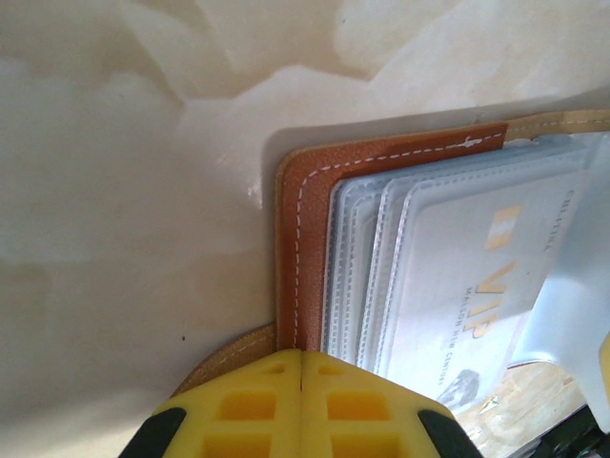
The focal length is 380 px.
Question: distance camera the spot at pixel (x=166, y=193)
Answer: 62 mm

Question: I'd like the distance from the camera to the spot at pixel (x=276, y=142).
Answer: 67 mm

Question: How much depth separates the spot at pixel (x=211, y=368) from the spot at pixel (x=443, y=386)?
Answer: 35 mm

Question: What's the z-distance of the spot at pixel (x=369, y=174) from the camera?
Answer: 74 mm

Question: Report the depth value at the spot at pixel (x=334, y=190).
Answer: 72 mm

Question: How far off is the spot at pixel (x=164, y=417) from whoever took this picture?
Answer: 61 mm

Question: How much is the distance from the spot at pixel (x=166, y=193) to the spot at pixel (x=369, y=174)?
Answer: 38 mm

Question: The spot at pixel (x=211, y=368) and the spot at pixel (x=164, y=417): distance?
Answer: 23 mm

